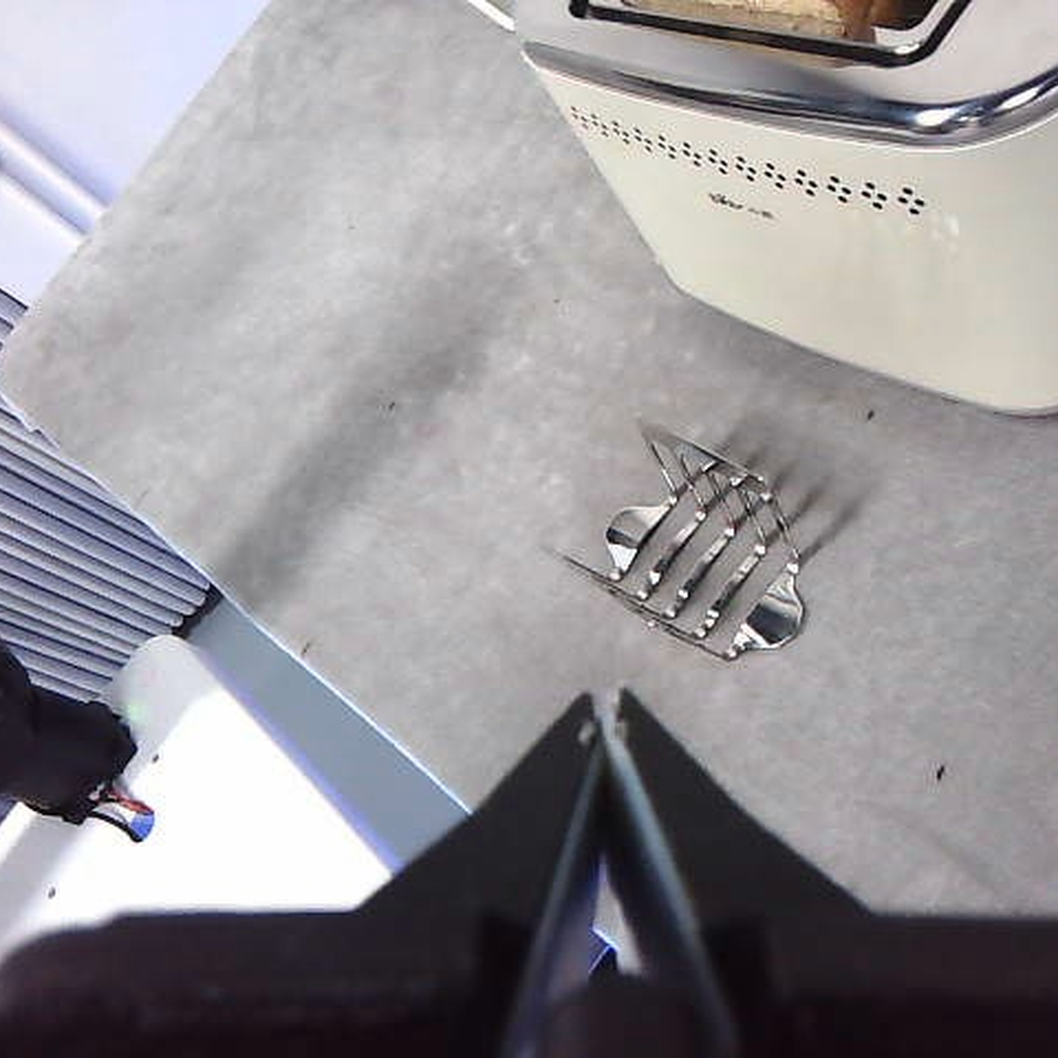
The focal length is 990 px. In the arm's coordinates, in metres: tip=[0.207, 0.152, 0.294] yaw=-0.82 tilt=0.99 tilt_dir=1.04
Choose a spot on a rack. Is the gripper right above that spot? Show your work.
Rack: at (704, 558)
Spot straight below the gripper: (935, 1016)
Offset right in the picture ~ -0.070 m
Offset up in the picture ~ 0.194 m
Picture right, in the arm's axes = (cos(yaw), sin(yaw)) = (cos(-0.82), sin(-0.82)) = (0.682, -0.731)
Picture up, in the arm's axes = (-sin(yaw), cos(yaw)) = (0.731, 0.682)
Move = offset right * picture right + offset up * picture up = -0.070 * (0.682, -0.731) + 0.194 * (0.731, 0.682) = (0.094, 0.183) m
New position = tip + move = (0.207, 0.152) + (0.094, 0.183) = (0.301, 0.335) m
Distance to move = sqrt(0.094**2 + 0.183**2) = 0.206 m
Lined up (within 0.02 m)? 0.206 >= 0.02, so no
